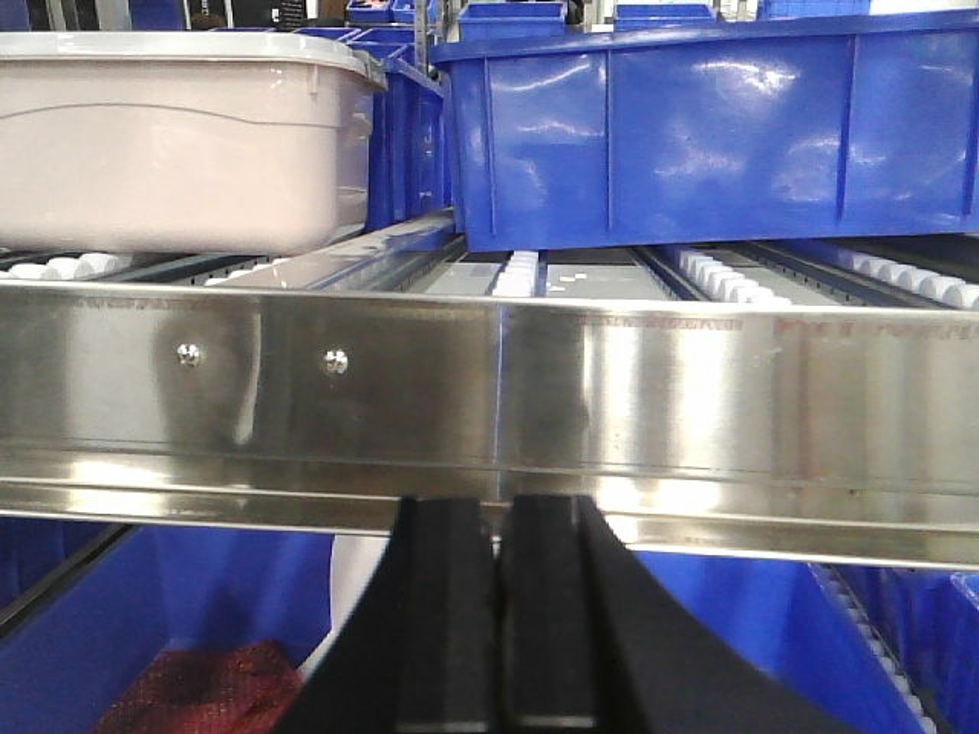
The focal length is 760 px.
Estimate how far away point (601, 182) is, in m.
0.639
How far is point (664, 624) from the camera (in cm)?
8.2
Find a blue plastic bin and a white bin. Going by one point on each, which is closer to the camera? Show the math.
Blue plastic bin: pixel (722, 130), depth: about 61.5 cm
White bin: pixel (147, 141), depth: about 53.1 cm
Comparison: 53.1 < 61.5
Closer to the camera: white bin
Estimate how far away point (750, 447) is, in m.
0.280
